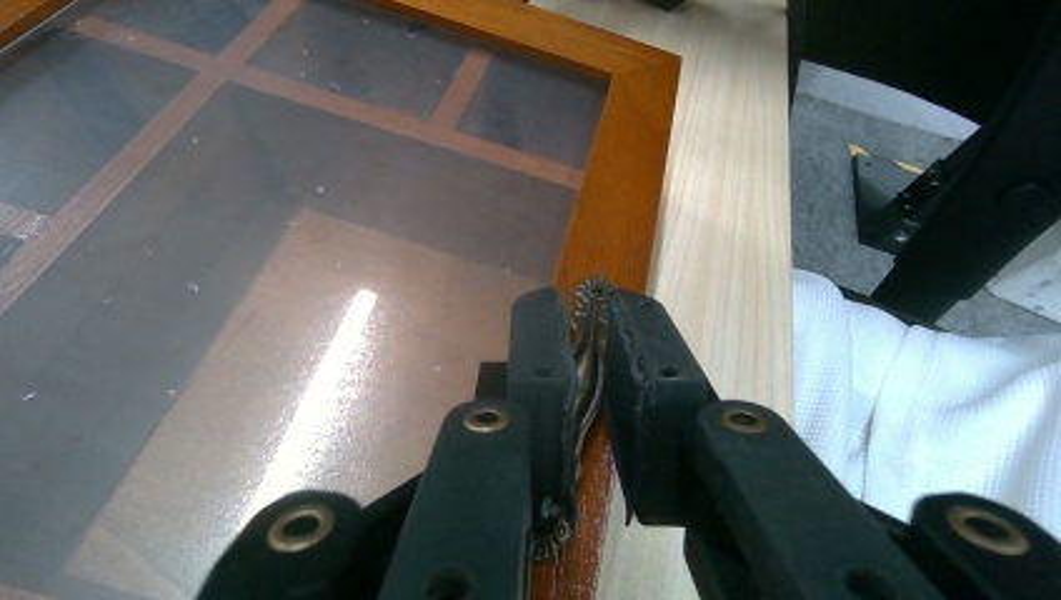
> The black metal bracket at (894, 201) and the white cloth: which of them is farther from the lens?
the black metal bracket
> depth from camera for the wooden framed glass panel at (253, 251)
17.8 centimetres
